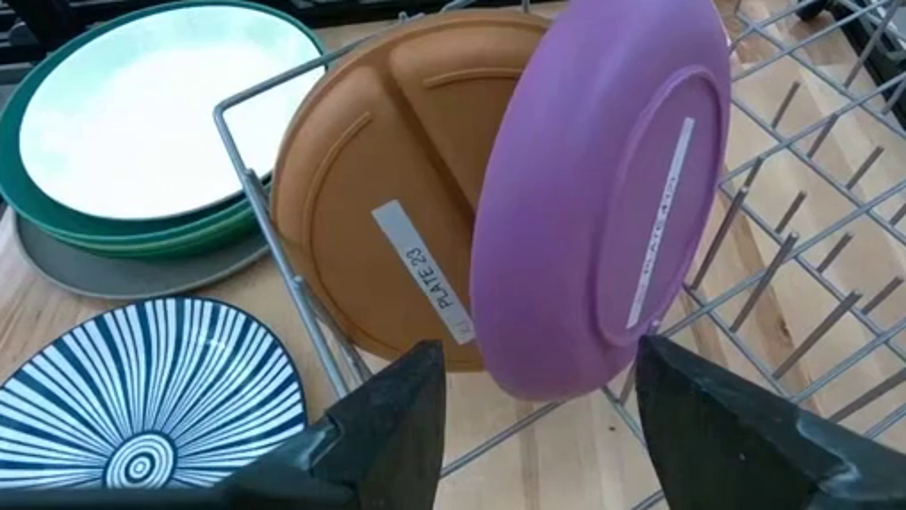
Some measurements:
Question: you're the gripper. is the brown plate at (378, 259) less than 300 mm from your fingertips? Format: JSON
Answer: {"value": true}

